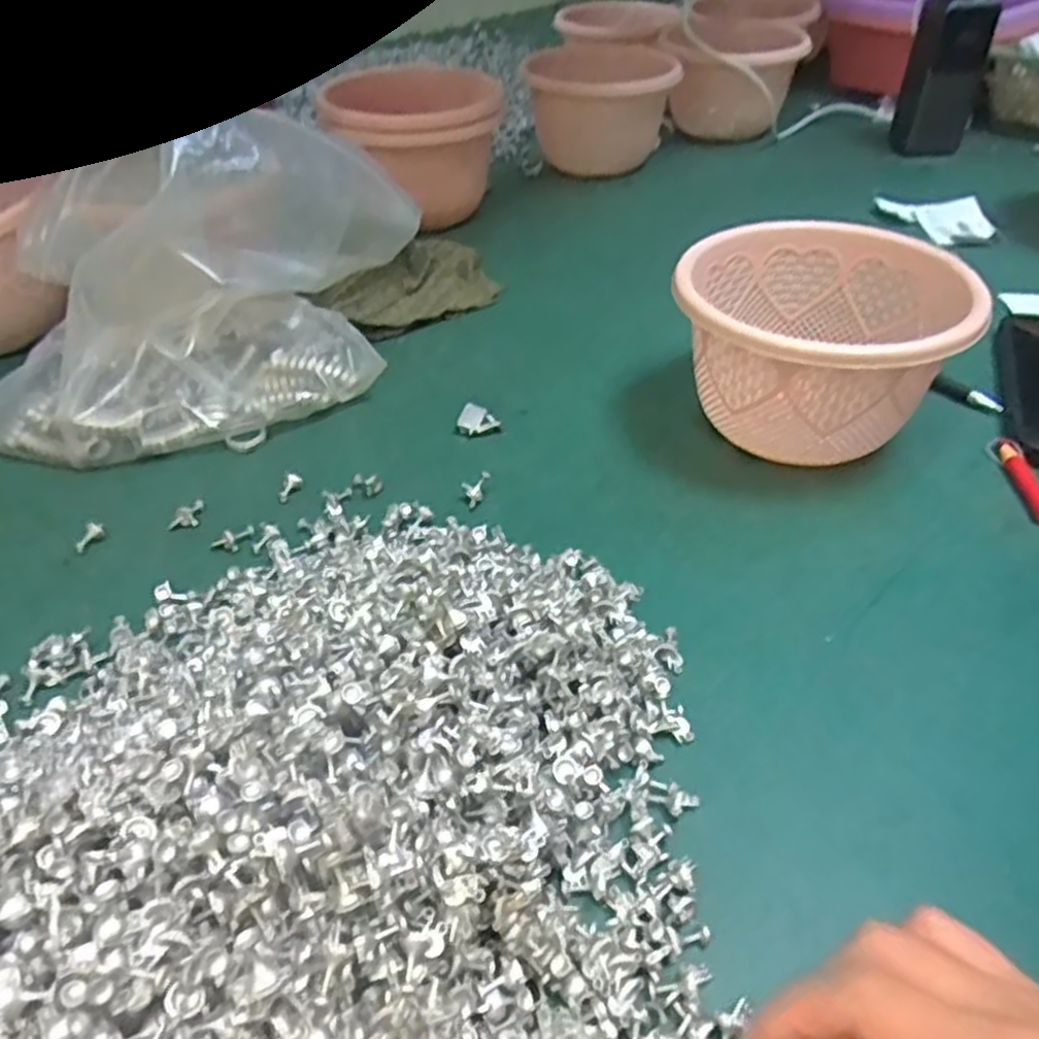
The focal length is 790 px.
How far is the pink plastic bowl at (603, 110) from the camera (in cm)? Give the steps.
Edges: (523, 77), (682, 77)
Physical size ≈ 14.9 cm
Size in pixels = 682 - 523 = 159 px
Distance = focal length × physical size / size in pixels = 790 × 14.9 / 159 = 74.0 cm
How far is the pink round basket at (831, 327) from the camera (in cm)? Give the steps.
Edges: (675, 301), (992, 301)
Physical size ≈ 17.0 cm
Size in pixels = 992 - 675 = 317 px
Distance = focal length × physical size / size in pixels = 790 × 17.0 / 317 = 42.4 cm
